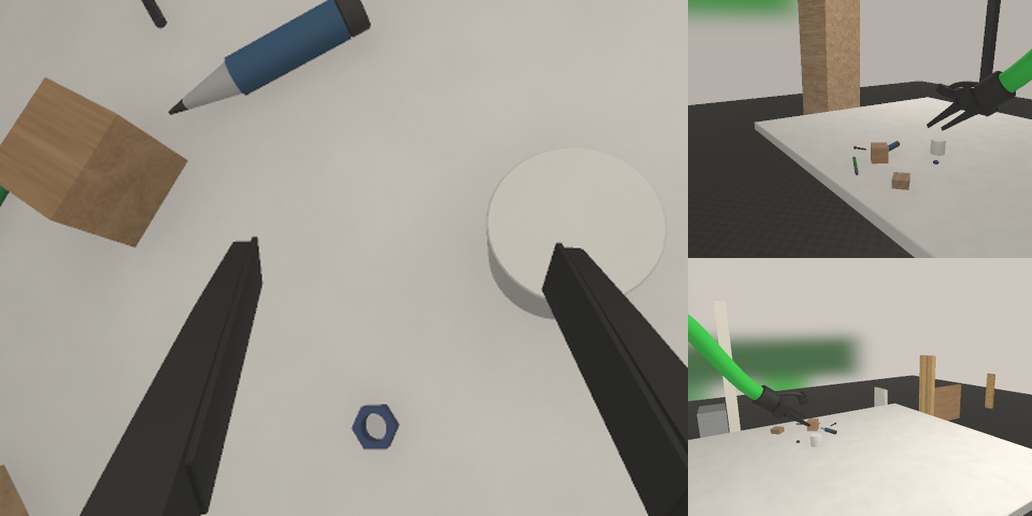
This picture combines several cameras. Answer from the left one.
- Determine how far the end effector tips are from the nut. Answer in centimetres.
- Approximately 9.4 centimetres.
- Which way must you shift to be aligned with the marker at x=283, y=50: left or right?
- Left.
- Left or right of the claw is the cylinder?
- Right.
